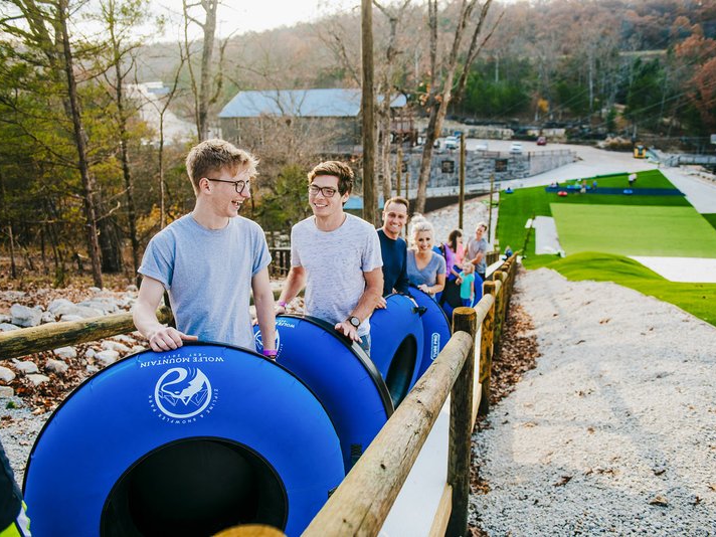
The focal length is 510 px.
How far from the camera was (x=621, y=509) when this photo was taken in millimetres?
3198

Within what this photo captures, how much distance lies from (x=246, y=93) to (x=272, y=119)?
13.2m

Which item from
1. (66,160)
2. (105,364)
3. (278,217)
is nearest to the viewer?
(105,364)

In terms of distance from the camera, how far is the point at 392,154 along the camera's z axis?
52031 millimetres

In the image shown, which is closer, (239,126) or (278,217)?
(278,217)

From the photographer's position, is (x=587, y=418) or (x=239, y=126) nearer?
(x=587, y=418)

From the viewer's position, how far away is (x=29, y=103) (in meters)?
12.6

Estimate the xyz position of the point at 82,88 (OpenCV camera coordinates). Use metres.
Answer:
(-8.11, -5.29, 15.16)

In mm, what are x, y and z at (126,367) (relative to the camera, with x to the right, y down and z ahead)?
(-876, 374, 1942)

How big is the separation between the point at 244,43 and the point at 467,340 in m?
23.9

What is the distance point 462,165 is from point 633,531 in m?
24.0

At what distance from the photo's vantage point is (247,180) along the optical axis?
97.3 inches

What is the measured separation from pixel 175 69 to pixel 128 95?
3.08m

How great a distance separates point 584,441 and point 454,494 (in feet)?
5.28

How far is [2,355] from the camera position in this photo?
3131 mm

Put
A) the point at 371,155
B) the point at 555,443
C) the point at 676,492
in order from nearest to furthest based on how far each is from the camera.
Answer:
the point at 676,492, the point at 555,443, the point at 371,155

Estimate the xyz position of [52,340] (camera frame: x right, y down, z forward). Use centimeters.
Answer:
(-202, 47, 339)

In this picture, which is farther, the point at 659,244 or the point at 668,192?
the point at 668,192

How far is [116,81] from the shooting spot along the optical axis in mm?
17093

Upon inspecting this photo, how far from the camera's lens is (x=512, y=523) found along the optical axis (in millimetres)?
3313

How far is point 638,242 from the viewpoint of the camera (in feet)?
98.8

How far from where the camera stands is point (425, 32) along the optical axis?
22.4 metres

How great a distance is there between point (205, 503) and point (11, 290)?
1095 centimetres
